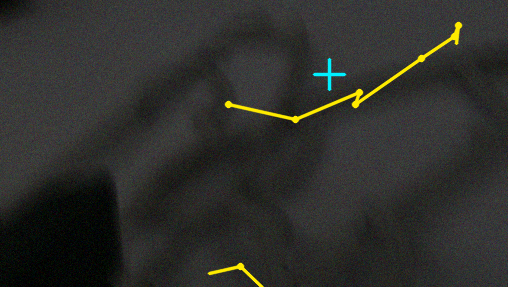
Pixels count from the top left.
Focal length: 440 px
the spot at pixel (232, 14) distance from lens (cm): 35.7
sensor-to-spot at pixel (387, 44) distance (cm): 31.3
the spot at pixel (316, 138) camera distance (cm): 24.9
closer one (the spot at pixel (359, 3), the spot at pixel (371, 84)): spot at pixel (371, 84)
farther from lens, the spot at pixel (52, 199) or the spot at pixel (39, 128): spot at pixel (39, 128)
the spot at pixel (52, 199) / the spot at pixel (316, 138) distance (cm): 18.8
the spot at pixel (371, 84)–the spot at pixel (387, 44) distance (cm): 5.3
